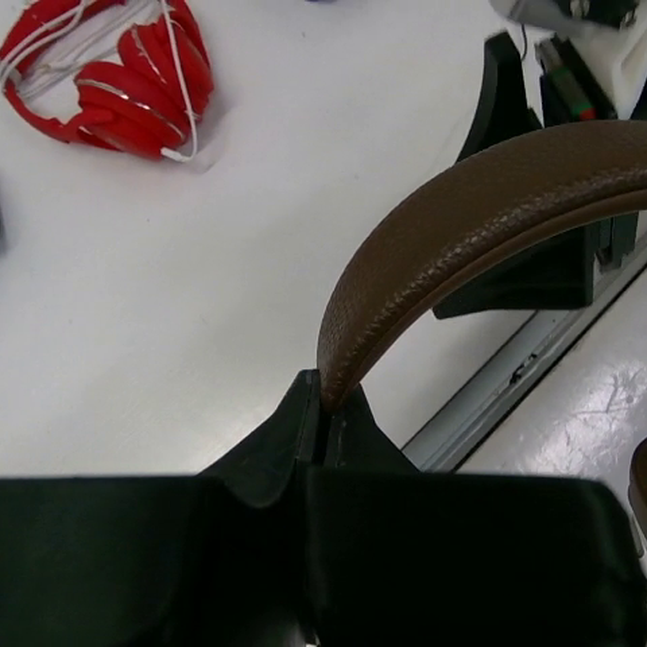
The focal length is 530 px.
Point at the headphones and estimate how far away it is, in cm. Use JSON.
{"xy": [144, 104], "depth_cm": 40.5}
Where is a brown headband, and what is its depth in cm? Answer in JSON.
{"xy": [551, 181], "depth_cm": 9.8}
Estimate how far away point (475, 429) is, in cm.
42.7
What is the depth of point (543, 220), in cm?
9.7
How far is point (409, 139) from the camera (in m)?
0.484
